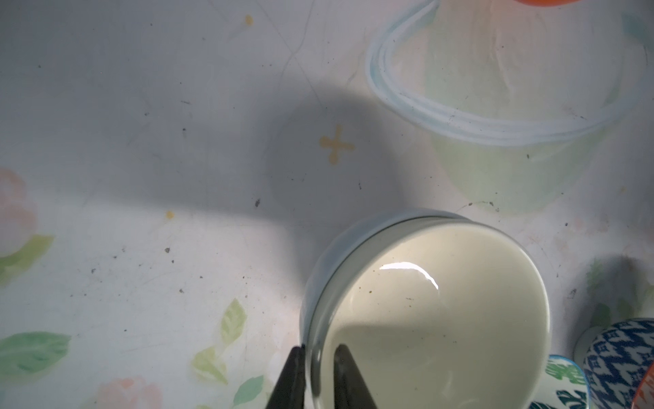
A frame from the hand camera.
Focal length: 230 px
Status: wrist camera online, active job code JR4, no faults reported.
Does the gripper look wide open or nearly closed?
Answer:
Nearly closed
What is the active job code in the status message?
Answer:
JR4
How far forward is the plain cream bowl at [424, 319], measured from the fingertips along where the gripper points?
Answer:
Roughly 1.5 inches.
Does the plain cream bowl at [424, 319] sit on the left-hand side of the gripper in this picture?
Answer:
no
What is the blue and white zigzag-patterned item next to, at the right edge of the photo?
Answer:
A small item with a green pattern
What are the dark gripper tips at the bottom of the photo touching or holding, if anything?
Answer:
The rim of the cream bowl
